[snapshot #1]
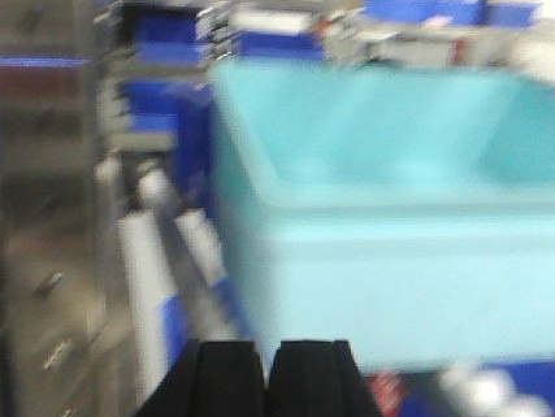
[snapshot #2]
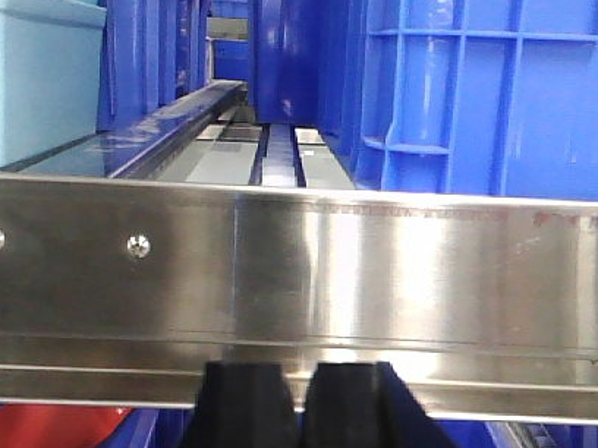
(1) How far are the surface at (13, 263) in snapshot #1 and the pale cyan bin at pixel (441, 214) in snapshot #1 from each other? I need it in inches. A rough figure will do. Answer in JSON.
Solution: {"value_in": 10}
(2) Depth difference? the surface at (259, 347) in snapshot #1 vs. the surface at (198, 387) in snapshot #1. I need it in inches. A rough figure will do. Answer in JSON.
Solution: {"value_in": 13}
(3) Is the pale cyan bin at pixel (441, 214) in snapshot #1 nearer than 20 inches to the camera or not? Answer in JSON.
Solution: {"value": true}
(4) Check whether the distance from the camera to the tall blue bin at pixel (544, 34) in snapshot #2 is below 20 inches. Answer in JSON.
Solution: {"value": true}
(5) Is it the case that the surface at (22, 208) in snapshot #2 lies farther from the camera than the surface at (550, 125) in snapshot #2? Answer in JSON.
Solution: {"value": false}
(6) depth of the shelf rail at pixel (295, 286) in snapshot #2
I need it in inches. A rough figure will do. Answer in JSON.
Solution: {"value_in": 12}
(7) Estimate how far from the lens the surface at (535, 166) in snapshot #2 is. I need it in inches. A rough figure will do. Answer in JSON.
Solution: {"value_in": 13}
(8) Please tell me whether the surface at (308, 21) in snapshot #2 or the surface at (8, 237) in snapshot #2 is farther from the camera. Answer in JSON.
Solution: {"value": "surface at (308, 21) in snapshot #2"}
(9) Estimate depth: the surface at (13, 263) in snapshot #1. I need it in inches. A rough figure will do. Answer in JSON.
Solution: {"value_in": 14}
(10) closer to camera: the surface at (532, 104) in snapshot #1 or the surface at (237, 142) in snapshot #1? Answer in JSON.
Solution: {"value": "surface at (237, 142) in snapshot #1"}
